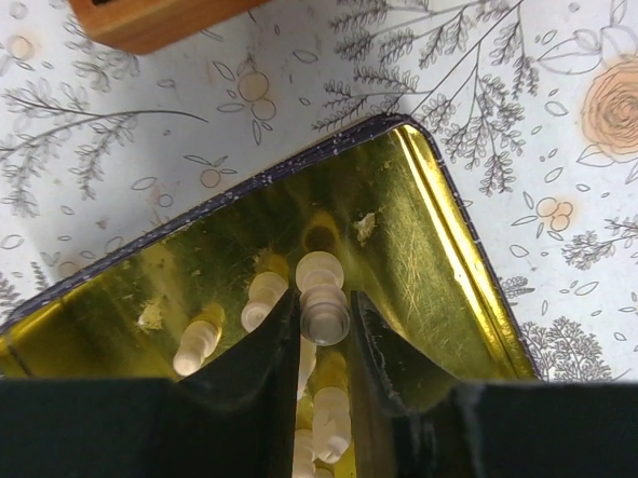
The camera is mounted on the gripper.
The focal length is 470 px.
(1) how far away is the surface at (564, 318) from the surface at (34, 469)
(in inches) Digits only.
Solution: 9.0
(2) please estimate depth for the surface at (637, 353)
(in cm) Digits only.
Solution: 22.0
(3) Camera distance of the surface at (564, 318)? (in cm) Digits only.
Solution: 21.5
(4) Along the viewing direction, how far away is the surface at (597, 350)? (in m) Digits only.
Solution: 0.219
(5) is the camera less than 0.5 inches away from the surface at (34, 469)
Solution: Nope.
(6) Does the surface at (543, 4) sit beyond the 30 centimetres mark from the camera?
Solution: Nope.
